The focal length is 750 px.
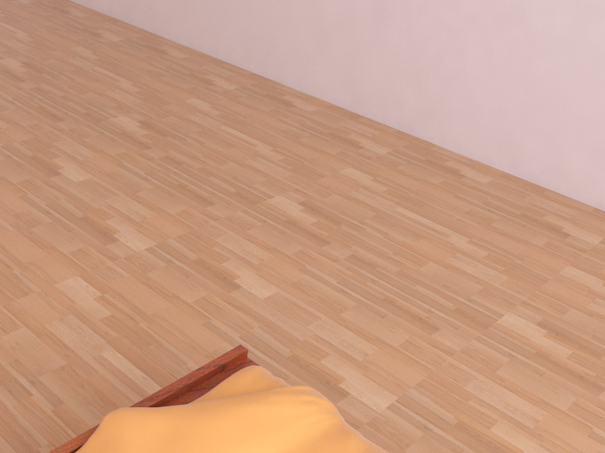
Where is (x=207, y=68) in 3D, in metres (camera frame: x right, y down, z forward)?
(-0.44, -0.73, 3.46)

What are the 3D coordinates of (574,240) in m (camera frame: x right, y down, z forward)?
(0.84, 0.04, 2.38)

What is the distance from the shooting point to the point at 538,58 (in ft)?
8.49

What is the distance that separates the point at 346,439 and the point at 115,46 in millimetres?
2943

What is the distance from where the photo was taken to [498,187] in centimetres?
266

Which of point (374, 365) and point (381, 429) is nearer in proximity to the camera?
point (381, 429)

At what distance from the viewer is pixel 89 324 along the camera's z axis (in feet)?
5.62

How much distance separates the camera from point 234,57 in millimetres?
3527

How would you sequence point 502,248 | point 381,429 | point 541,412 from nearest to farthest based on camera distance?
point 381,429
point 541,412
point 502,248

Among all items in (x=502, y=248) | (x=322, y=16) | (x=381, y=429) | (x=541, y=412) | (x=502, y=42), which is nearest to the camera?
(x=381, y=429)

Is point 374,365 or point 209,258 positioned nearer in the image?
point 374,365

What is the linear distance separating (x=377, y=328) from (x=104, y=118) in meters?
1.49

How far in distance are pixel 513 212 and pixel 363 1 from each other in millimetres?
1061

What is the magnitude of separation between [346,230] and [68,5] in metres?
2.69

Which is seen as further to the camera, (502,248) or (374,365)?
(502,248)

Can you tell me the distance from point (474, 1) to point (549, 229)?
0.85 meters

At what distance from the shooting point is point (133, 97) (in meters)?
3.02

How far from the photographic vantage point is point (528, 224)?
244 cm

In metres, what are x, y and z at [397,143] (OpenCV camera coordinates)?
(0.36, -0.32, 2.92)

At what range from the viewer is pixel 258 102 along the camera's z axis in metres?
3.14

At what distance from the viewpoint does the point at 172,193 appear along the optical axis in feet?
7.66

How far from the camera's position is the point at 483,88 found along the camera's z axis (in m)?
2.75

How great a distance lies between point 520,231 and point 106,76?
185 cm
